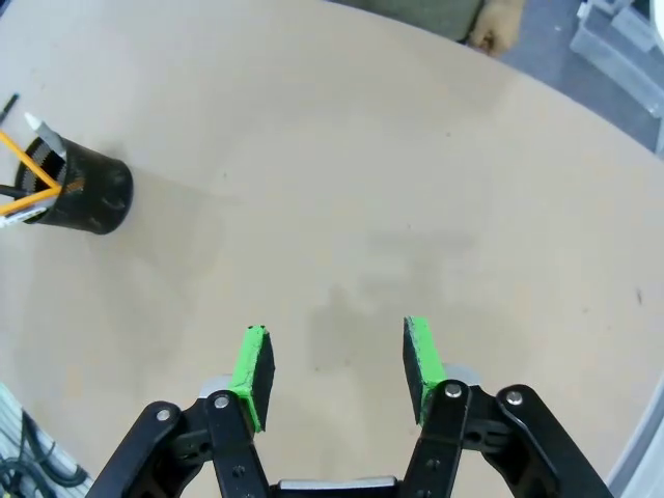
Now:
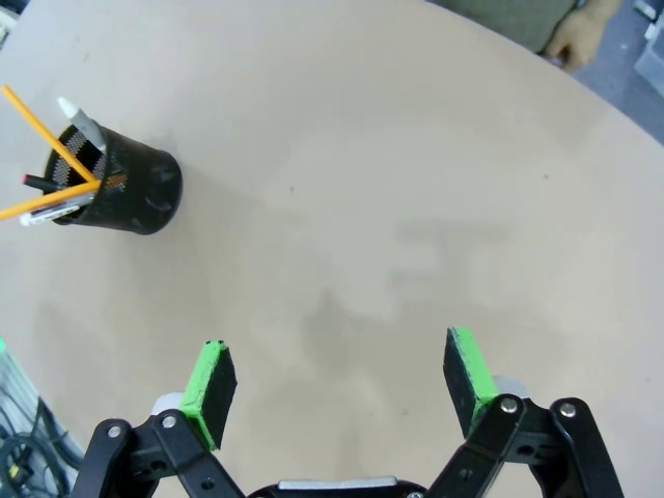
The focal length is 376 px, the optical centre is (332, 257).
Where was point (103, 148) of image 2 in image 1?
[63, 155]
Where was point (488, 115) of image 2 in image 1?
[392, 92]
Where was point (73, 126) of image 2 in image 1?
[38, 138]
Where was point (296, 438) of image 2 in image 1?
hidden
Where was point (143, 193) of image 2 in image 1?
[100, 193]
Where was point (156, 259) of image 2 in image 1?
[115, 255]
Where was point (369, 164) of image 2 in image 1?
[291, 147]
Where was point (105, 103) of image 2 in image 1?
[62, 124]
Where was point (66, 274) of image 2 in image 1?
[37, 283]
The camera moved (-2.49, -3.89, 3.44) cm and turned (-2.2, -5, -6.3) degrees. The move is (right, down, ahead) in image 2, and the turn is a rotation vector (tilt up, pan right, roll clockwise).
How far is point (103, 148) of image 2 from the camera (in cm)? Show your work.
Same point in image 1: (63, 155)
Lens distortion: too large to triangulate
Depth ≈ 22.6 cm
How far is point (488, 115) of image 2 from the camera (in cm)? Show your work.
Same point in image 1: (392, 92)
Lens distortion: too large to triangulate
Depth ≈ 26.1 cm
